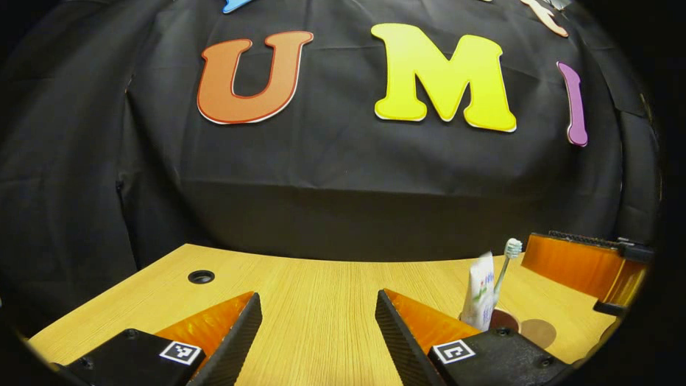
In terms of distance to the camera, which is greater: the surface at (434, 344) or the surface at (230, 295)? The surface at (230, 295) is the farther one.
depth of the surface at (458, 148) relative to the surface at (323, 367), how much more That's about 0.270 metres.
Could you check which is nearer to the camera, the surface at (182, 236) or the surface at (265, 324)? Closer: the surface at (265, 324)
What's the distance between the surface at (323, 367) and the surface at (458, 148)? About 0.505 metres apart.
